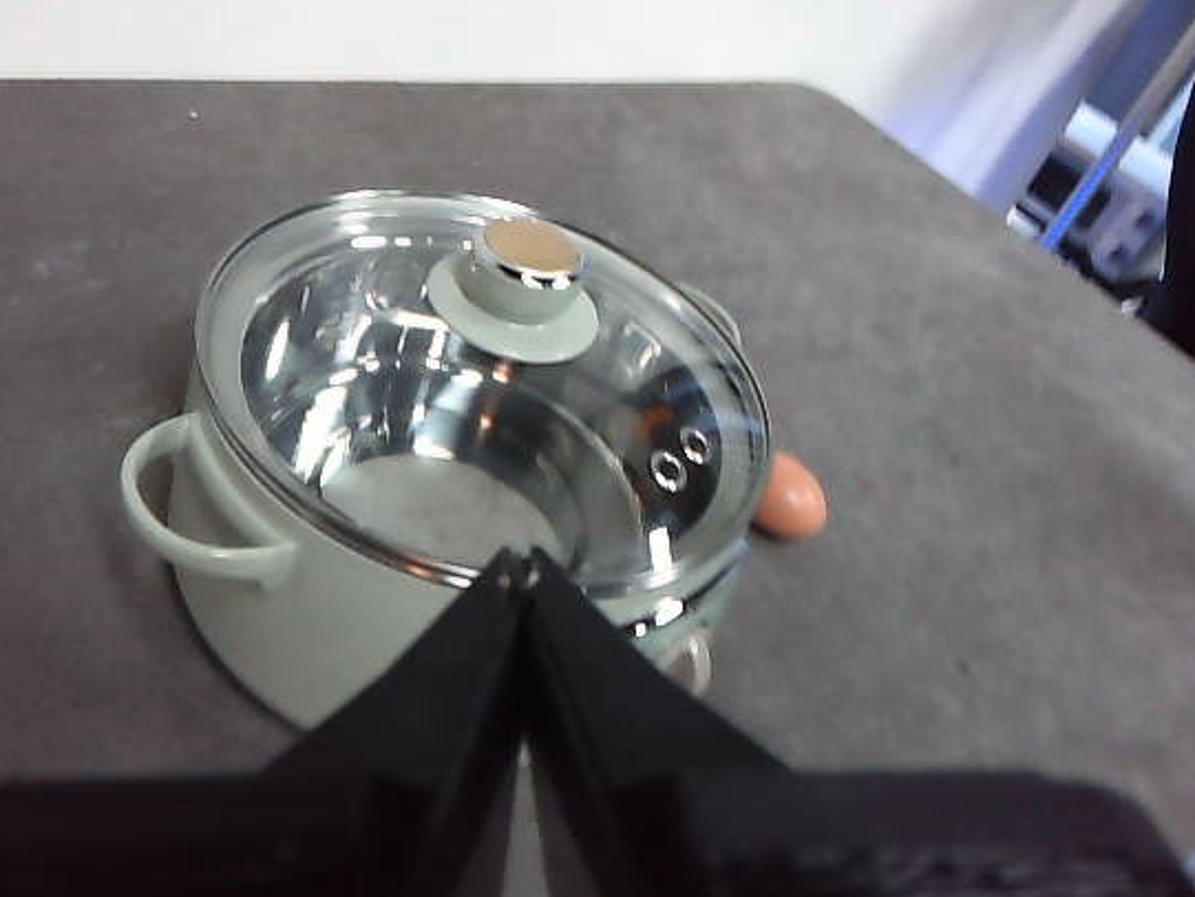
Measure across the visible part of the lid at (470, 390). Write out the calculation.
Physical size ≈ 23.8 cm
Opposite edges: (200, 370), (766, 414)
Size in pixels = √((766 - 200)² + (414 - 370)²) = 568 px
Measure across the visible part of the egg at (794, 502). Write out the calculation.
Physical size ≈ 4.2 cm
Opposite edges: (783, 538), (806, 468)
Size in pixels = √((806 - 783)² + (538 - 468)²) = 74 px
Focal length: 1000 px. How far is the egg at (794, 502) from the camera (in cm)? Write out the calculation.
Depth = focal length × physical size / size in pixels = 1000 × 4.2 / 74 = 56.8 cm
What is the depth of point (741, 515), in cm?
39.6
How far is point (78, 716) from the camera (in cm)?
39.7
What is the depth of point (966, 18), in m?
1.251
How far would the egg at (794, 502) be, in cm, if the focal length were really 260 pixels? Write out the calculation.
Depth = focal length × physical size / size in pixels = 260 × 4.2 / 74 = 14.8 cm
